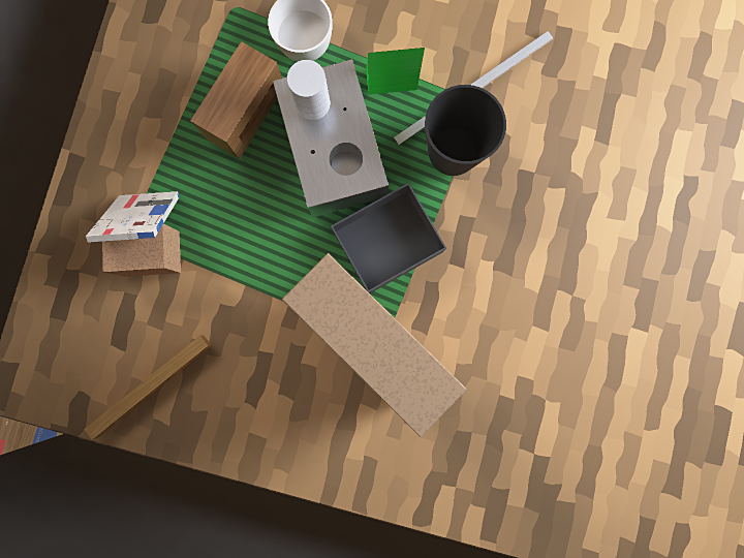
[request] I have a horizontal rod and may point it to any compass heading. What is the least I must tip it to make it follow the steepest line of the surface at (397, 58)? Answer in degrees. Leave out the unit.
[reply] 90
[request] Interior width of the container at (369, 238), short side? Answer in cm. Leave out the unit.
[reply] 8.7
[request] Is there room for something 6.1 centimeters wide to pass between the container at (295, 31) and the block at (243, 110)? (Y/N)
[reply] N
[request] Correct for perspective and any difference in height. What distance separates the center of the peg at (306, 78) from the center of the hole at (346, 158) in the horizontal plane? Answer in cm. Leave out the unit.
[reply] 7.8
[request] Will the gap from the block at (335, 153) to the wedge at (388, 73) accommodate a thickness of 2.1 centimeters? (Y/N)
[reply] N
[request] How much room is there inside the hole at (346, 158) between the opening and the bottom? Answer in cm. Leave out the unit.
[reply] 3.6
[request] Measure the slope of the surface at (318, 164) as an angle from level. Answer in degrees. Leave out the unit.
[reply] 0
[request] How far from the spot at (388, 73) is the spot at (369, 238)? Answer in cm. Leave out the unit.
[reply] 19.8
